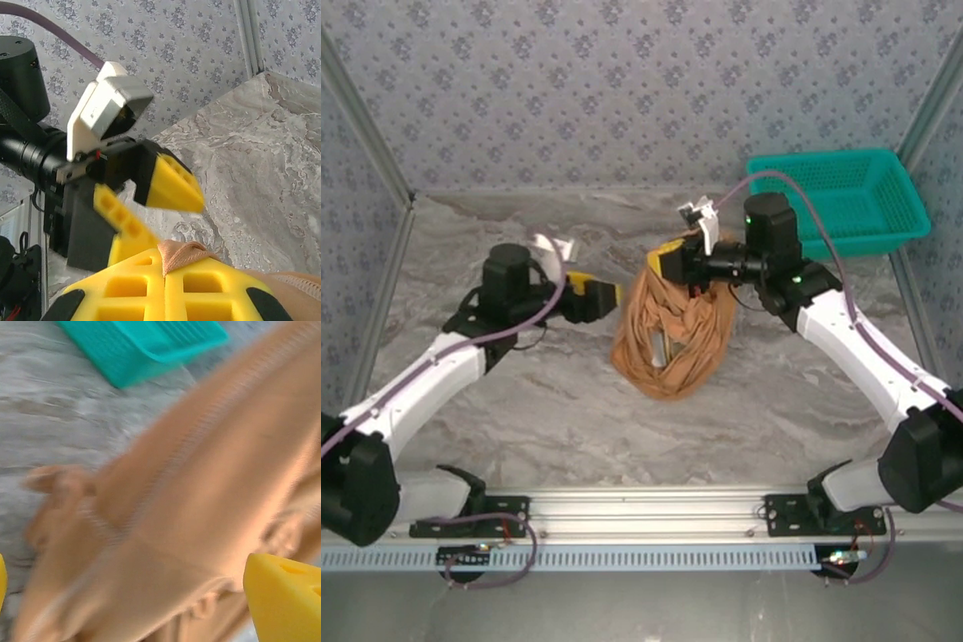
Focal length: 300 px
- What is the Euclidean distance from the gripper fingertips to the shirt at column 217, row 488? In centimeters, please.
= 5.4
